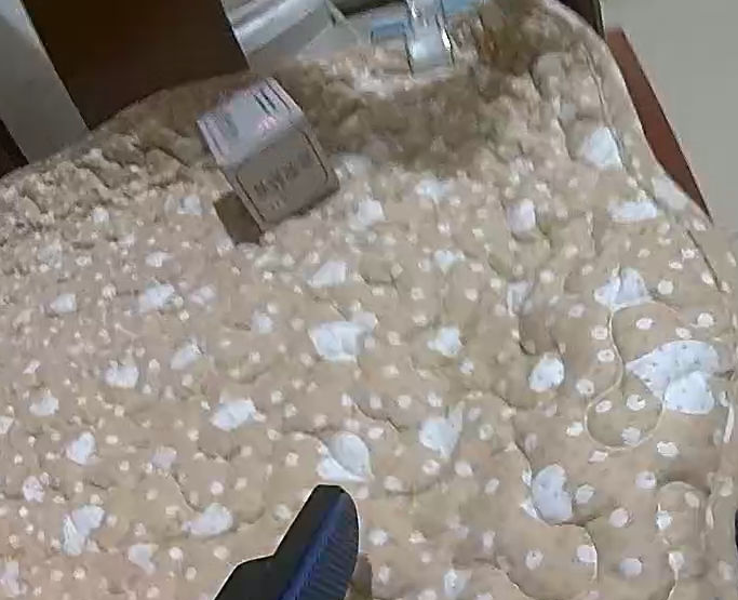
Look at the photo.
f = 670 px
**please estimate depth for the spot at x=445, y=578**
12.9 centimetres

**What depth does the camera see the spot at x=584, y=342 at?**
15.0 centimetres

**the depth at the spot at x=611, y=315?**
15.1 centimetres

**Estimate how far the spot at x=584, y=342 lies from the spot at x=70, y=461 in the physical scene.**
16.2 centimetres

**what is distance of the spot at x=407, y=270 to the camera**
19.4 centimetres

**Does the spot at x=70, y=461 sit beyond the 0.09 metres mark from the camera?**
yep

